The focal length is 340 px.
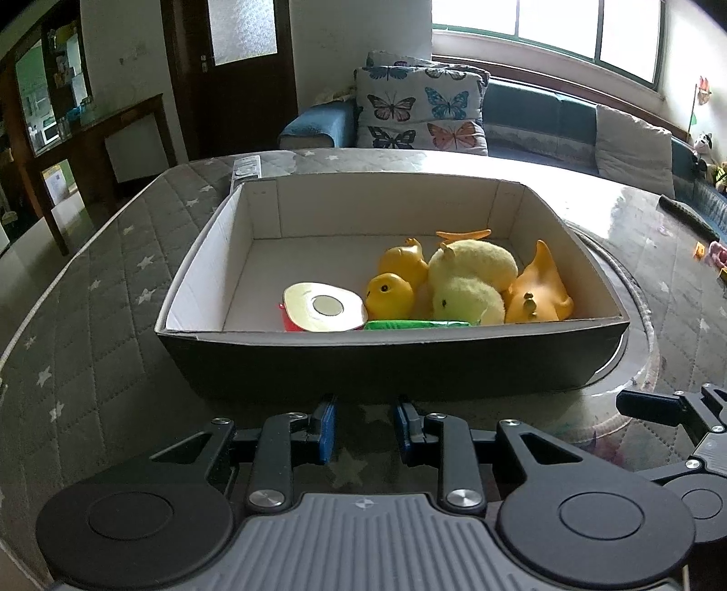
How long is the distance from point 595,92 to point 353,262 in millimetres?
2496

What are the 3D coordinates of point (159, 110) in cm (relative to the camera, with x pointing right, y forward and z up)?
(-142.4, 166.1, 143.0)

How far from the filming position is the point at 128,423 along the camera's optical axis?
7.67 inches

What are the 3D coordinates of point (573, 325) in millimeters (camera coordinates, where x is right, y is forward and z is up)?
(114, 162, -4)

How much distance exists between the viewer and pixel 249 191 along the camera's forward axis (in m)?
0.286

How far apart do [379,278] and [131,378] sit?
0.701 ft

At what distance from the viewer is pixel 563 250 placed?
0.780 ft

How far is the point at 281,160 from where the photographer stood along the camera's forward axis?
0.521m

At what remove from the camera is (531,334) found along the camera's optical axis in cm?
15.8

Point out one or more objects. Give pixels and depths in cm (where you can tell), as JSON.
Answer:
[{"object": "round yellow disc", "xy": [325, 307], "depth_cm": 22.2}, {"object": "black cardboard box", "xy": [409, 368], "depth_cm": 17.5}, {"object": "flat remote", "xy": [246, 171], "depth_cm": 45.6}, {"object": "yellow plush toy", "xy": [473, 277], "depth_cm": 21.8}, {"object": "orange rubber toy", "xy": [541, 291], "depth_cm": 21.2}, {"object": "black remote", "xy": [686, 216]}]

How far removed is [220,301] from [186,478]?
201mm

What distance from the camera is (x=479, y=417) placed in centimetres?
20.2

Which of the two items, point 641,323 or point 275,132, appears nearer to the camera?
point 641,323

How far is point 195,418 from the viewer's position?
0.202 metres

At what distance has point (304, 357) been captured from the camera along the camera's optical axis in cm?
16.3

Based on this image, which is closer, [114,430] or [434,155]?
[114,430]

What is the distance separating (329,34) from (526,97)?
45.01 inches

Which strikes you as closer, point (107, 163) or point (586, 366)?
point (586, 366)
